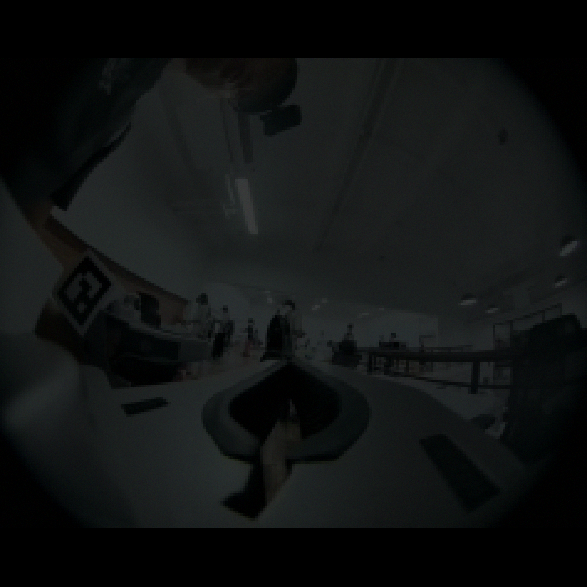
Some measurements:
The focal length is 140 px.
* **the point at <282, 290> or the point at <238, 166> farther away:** the point at <282, 290>
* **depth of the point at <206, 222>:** 2.9 metres
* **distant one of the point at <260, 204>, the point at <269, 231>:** the point at <269, 231>
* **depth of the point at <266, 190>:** 2.3 metres
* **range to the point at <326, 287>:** 3.7 metres
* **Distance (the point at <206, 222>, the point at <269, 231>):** 1.6 metres
